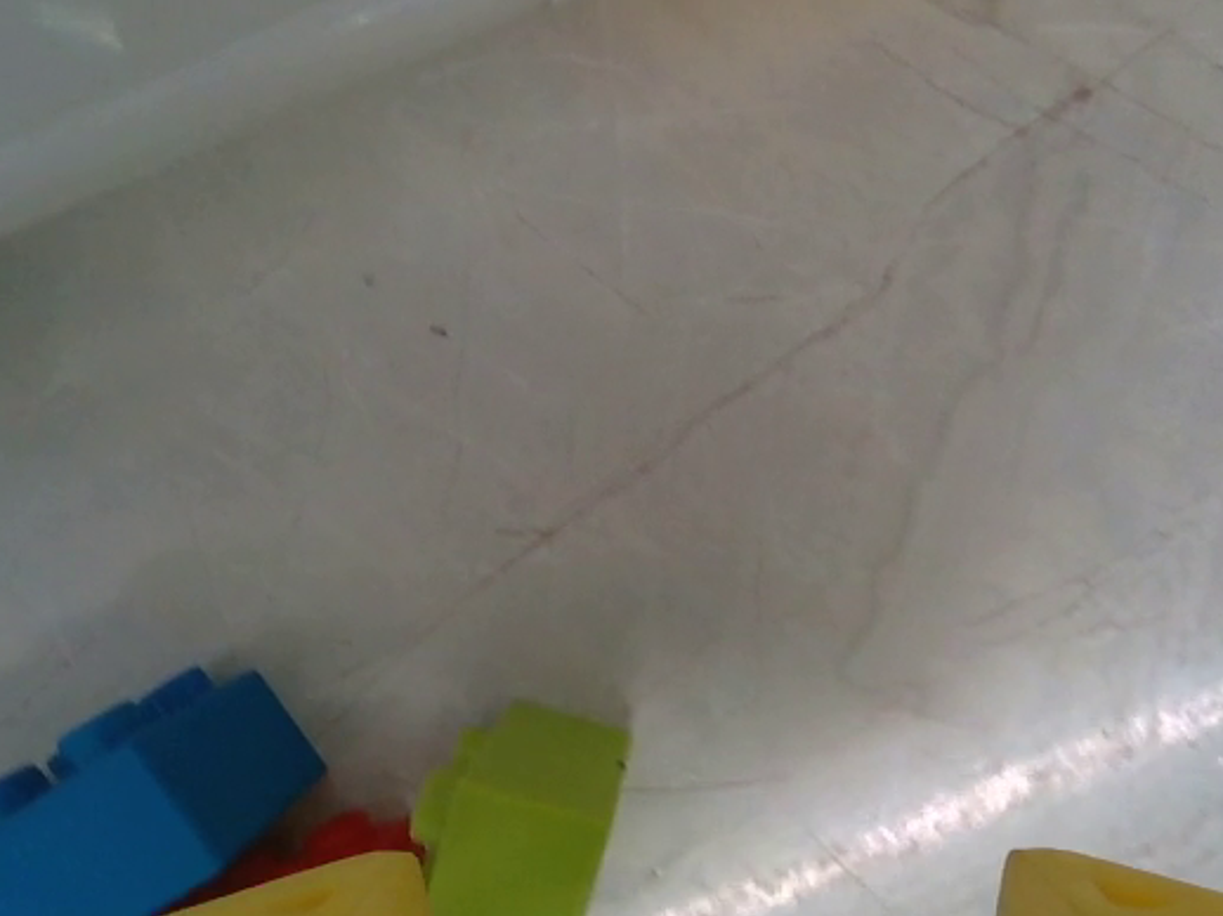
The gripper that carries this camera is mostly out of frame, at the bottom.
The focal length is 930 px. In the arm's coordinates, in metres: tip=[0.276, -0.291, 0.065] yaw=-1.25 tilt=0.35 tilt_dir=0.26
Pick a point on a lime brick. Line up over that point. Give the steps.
Lime brick: pixel (515, 891)
Going straight down, the gripper lands at: (702, 752)
Offset right in the image ≈ -0.022 m
Offset up in the image ≈ -0.007 m
Image right, in the arm's axes = (cos(yaw), sin(yaw)) = (cos(-1.25), sin(-1.25)) = (0.315, -0.949)
Image up, in the arm's axes = (-sin(yaw), cos(yaw)) = (0.949, 0.315)
Move = offset right · image right + offset up · image up = -0.022 · (0.315, -0.949) + (-0.007) · (0.949, 0.315) = (-0.014, 0.019) m
New position = tip + move = (0.276, -0.291) + (-0.014, 0.019) = (0.262, -0.272) m
Length of the move = √((-0.014)² + 0.019²) = 0.024 m
Already lined up (within 0.02 m)? 0.024 ≥ 0.02, so no
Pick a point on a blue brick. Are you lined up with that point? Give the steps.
Blue brick: pixel (119, 808)
Going straight down, the gripper lands at: (702, 752)
Offset right in the image ≈ -0.070 m
Offset up in the image ≈ 0.003 m
Image right, in the arm's axes = (cos(yaw), sin(yaw)) = (cos(-1.25), sin(-1.25)) = (0.315, -0.949)
Image up, in the arm's axes = (-sin(yaw), cos(yaw)) = (0.949, 0.315)
Move = offset right · image right + offset up · image up = -0.070 · (0.315, -0.949) + 0.003 · (0.949, 0.315) = (-0.019, 0.067) m
New position = tip + move = (0.276, -0.291) + (-0.019, 0.067) = (0.257, -0.224) m
Length of the move = √((-0.019)² + 0.067²) = 0.070 m
Lined up (within 0.02 m)? 0.070 ≥ 0.02, so no
